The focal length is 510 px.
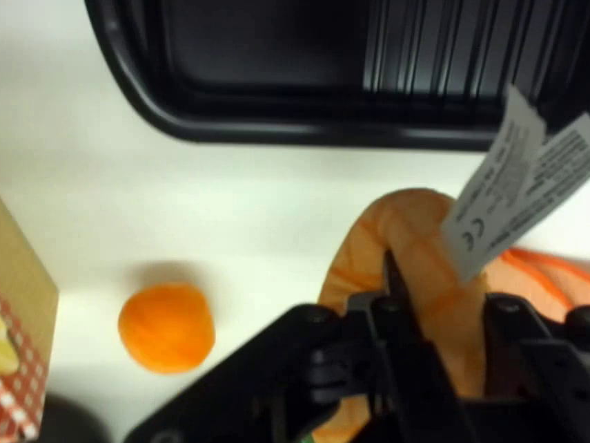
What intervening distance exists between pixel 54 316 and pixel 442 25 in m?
0.269

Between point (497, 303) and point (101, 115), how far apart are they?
0.227m

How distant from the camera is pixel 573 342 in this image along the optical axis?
0.379ft

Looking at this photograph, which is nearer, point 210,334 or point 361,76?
point 361,76

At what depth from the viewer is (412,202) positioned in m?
0.163

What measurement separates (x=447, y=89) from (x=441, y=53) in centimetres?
1.8

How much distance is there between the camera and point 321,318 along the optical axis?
12.0cm

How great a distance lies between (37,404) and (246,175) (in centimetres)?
15.5

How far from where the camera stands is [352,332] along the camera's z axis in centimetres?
12.4

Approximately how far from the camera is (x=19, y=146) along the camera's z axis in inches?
11.17

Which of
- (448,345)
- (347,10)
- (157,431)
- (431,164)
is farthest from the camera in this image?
(431,164)

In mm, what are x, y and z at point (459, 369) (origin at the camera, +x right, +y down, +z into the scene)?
(41, 37, 124)

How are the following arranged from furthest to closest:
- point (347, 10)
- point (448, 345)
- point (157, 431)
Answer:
point (347, 10) → point (448, 345) → point (157, 431)

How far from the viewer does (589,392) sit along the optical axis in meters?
0.087

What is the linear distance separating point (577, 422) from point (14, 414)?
0.239 metres

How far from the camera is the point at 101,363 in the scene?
1.167 ft

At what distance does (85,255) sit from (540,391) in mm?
284

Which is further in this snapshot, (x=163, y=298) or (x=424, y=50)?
(x=163, y=298)

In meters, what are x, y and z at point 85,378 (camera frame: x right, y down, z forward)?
(-0.146, 0.109, 0.361)

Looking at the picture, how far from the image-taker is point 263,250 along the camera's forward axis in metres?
0.314

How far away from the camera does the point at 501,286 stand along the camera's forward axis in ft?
0.993

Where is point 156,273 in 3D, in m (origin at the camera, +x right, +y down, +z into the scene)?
(-0.086, 0.032, 0.322)

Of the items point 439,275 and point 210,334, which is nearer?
point 439,275
